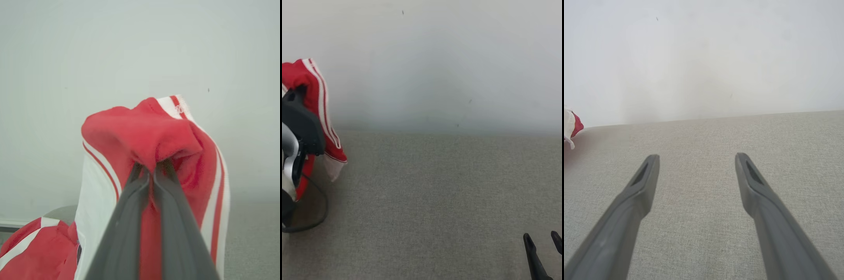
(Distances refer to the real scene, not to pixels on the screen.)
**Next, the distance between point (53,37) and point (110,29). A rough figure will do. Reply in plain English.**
The vector from point (53,37) to point (110,29) has a length of 144 mm.

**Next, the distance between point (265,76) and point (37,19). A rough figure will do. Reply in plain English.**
The vector from point (265,76) to point (37,19) has a length of 565 mm.

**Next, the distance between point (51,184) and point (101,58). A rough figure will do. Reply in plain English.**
The vector from point (51,184) to point (101,58) has a length of 475 mm.

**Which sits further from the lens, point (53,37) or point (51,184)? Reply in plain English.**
Ranking point (51,184) and point (53,37) by depth, the farther comes out as point (51,184).

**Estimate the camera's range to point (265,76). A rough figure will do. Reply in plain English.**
Measured from the camera, point (265,76) is 444 mm away.

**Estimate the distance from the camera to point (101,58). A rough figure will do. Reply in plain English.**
Seen from the camera, point (101,58) lies at a depth of 476 mm.

